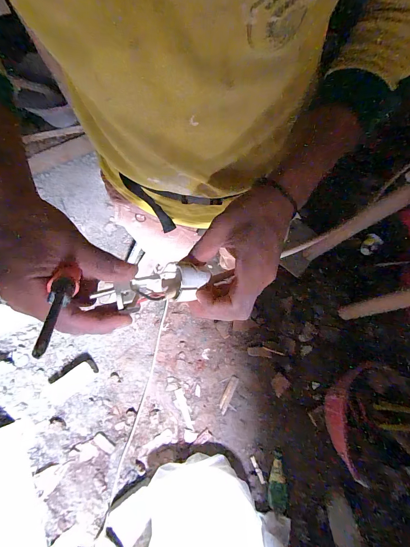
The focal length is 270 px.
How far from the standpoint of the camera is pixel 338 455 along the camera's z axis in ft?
2.997

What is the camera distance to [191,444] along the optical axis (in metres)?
1.024

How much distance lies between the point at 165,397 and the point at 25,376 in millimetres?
560

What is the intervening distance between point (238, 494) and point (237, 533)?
0.102 m

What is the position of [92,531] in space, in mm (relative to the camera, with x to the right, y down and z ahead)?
(-389, 892, 946)

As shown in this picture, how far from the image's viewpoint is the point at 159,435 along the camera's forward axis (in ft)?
3.403

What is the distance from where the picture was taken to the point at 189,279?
0.235 m

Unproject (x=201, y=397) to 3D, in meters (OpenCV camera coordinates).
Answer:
(-0.012, 0.488, 1.078)

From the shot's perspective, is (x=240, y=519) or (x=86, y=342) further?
(x=86, y=342)

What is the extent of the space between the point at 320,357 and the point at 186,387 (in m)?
0.531

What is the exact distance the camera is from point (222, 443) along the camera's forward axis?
3.344 ft

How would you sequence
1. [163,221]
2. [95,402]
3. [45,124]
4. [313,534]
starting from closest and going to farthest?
[45,124] → [163,221] → [313,534] → [95,402]

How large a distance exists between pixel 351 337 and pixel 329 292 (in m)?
0.188

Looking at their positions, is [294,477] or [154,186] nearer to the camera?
[154,186]

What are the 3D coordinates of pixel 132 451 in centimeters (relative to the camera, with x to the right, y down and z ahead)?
(-26.7, 65.7, 101.5)

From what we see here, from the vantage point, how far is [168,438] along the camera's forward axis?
1.034 metres

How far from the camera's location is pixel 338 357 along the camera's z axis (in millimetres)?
1016

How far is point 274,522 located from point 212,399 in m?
0.423

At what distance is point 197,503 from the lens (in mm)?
930

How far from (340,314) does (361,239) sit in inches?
12.93

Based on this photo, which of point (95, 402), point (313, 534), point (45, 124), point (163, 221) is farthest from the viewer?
point (95, 402)

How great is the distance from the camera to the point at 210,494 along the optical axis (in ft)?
3.083
